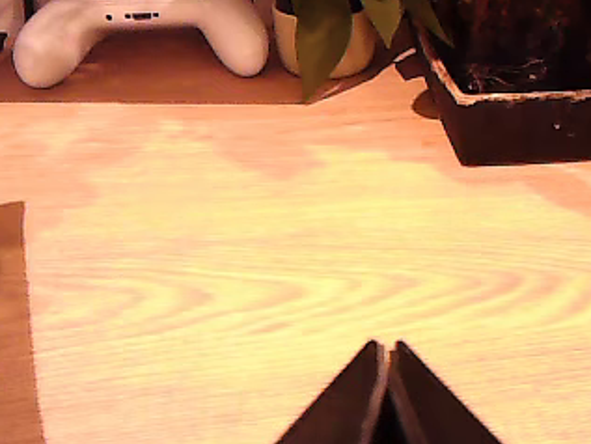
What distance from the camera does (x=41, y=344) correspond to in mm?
350

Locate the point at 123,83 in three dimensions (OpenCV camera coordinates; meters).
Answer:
(-0.110, -0.090, 0.555)

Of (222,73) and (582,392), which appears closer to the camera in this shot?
(582,392)

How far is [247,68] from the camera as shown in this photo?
54.7 cm

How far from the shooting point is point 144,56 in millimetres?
589

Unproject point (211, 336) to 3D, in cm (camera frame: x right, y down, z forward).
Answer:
(-3.3, 4.6, 34.6)

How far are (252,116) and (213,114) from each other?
0.079 ft

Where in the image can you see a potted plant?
(549,92)

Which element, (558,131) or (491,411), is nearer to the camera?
(491,411)

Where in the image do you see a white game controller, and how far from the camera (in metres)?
(140, 23), 0.558 metres

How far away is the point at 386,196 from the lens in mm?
423

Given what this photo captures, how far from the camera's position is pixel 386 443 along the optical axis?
0.12 metres

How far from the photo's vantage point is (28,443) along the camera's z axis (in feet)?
1.01

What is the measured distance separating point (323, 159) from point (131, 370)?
0.17m

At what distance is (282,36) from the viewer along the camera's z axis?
54.0cm

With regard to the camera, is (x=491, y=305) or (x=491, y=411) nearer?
(x=491, y=411)

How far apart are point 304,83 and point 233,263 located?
171 mm

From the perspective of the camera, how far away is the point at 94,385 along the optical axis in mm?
329

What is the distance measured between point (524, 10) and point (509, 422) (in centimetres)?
26.2
